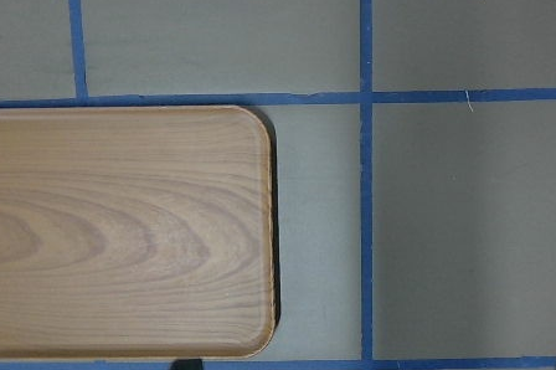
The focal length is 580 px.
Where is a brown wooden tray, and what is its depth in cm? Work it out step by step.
Pixel: (97, 234)
Opposite edges: (100, 108), (103, 356)
Size in pixels = sqrt((103 - 100)^2 + (356 - 108)^2) = 248 px
Physical size: about 22.3 cm
Distance = focal length * physical size / size in pixels = 580 * 22.3 / 248 = 52.2 cm
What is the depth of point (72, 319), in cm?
51.6
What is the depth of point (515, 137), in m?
0.492
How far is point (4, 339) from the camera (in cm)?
51.9
